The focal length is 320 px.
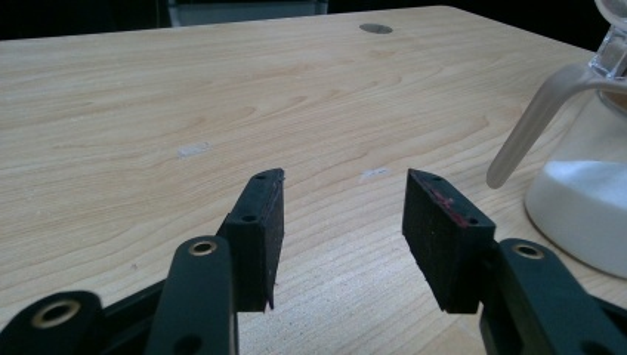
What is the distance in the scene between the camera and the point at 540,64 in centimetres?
40.6

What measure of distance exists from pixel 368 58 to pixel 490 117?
0.513ft

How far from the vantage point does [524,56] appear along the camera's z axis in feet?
1.393

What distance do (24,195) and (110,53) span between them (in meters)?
0.216

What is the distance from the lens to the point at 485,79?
0.357 m

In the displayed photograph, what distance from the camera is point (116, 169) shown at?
0.202 m

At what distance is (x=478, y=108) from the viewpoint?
30.0cm

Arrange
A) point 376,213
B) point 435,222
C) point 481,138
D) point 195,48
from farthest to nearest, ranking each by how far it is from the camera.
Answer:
point 195,48 → point 481,138 → point 376,213 → point 435,222

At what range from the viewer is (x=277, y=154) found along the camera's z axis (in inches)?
8.86

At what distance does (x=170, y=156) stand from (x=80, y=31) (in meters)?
1.443

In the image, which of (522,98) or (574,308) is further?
(522,98)

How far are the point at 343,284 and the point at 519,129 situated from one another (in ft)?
0.385

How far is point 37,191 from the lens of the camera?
0.601 feet

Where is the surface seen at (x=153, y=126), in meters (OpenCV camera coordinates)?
(-0.121, -0.039, 0.240)

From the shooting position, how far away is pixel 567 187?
0.553 feet

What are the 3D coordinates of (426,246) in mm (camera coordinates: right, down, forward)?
(31, 19, 87)

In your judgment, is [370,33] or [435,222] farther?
[370,33]
